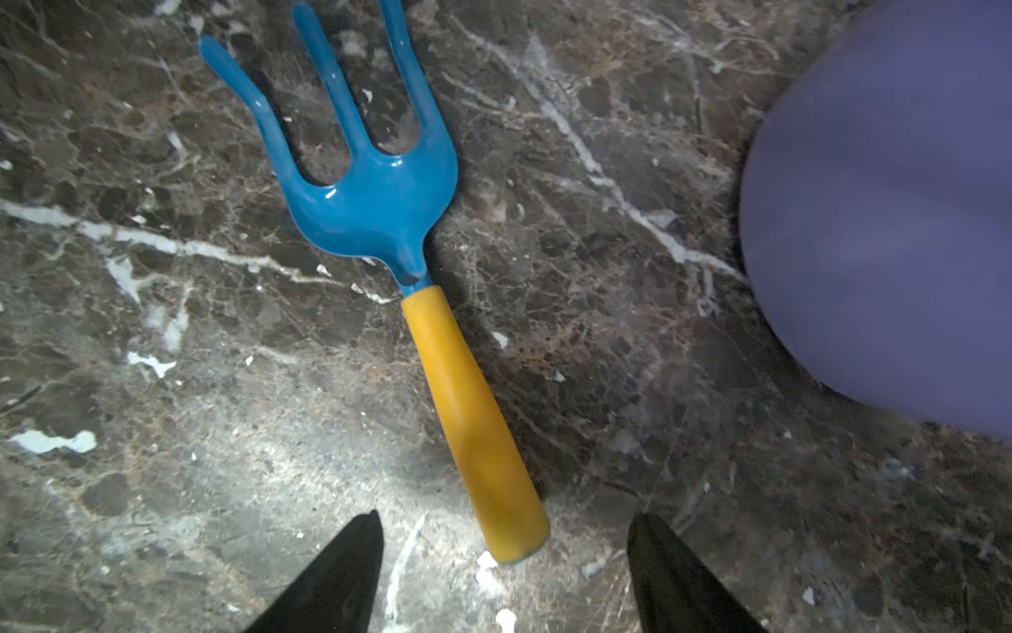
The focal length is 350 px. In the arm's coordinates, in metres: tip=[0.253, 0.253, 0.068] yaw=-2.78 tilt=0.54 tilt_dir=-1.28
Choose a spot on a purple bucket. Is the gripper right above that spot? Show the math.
Purple bucket: pixel (877, 220)
Going straight down, the gripper lands at: (499, 480)
Gap right in the image ≈ 0.107 m
Gap up in the image ≈ 0.079 m
Image right, in the arm's axes = (cos(yaw), sin(yaw)) = (cos(-2.78), sin(-2.78)) = (-0.935, -0.354)
Image up, in the arm's axes = (-sin(yaw), cos(yaw)) = (0.354, -0.935)
Move = gap right × image right + gap up × image up = 0.107 × (-0.935, -0.354) + 0.079 × (0.354, -0.935) = (-0.072, -0.112) m
Goal = tip + move = (0.253, 0.253) + (-0.072, -0.112) = (0.181, 0.141) m
Distance to move = √((-0.072)² + (-0.112)²) = 0.133 m
Lined up (within 0.02 m)? 0.133 ≥ 0.02, so no
